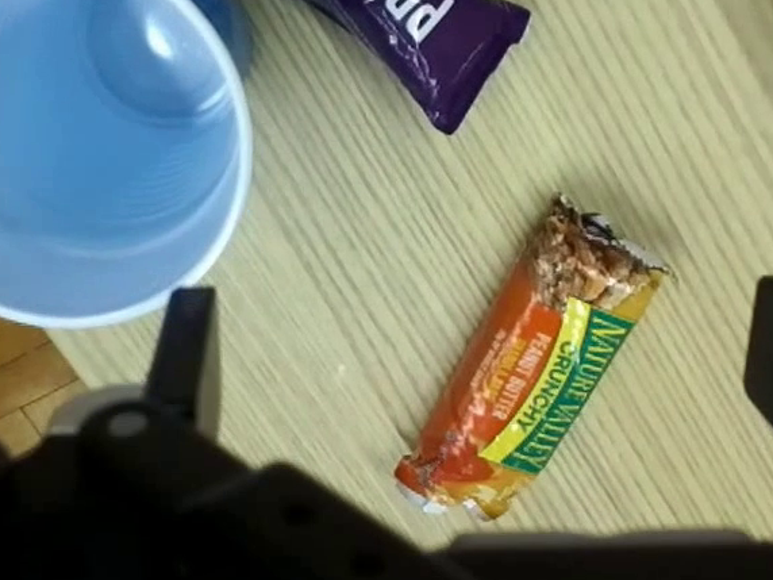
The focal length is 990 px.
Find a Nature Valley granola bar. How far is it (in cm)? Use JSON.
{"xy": [534, 369], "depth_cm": 33.0}
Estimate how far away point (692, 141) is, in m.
0.325
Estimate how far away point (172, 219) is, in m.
0.269
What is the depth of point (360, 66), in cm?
32.8
